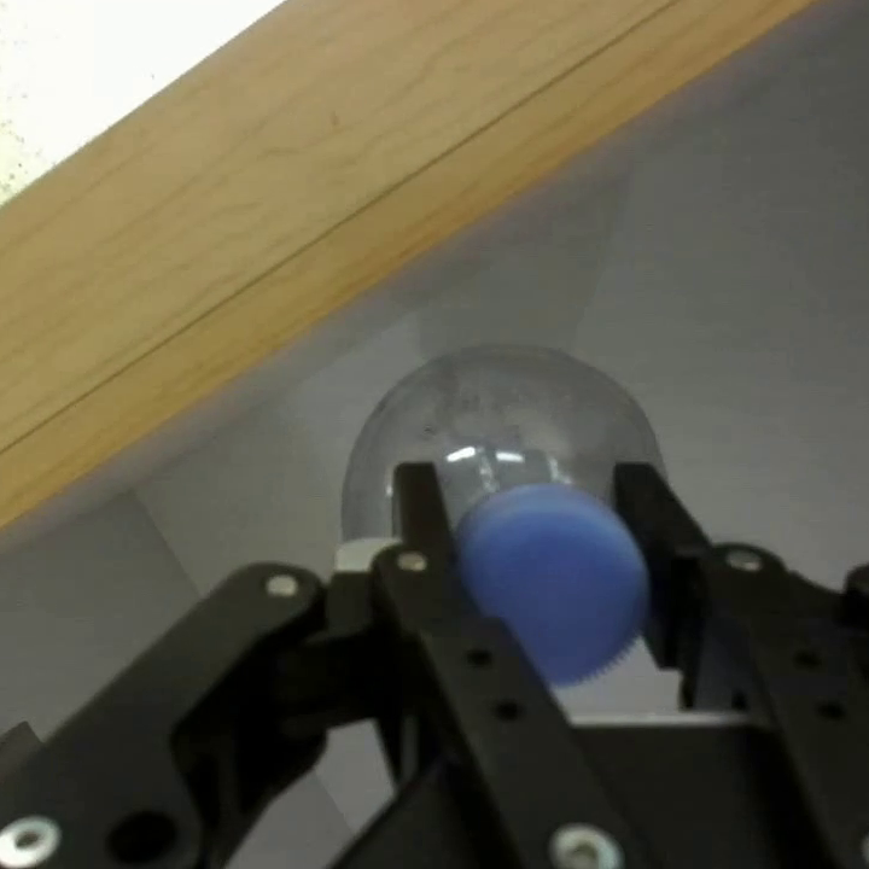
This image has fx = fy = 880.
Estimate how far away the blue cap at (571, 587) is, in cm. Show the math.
True size ≈ 3.3 cm
Opposite edges: (488, 497), (627, 648)
Size in pixels = √((627 - 488)² + (648 - 497)²) = 205 px
Depth = focal length × true size / size in pixels = 880 × 3.3 / 205 = 14.2 cm
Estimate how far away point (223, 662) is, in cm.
10.2
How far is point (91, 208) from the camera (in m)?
0.216
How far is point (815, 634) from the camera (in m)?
0.100
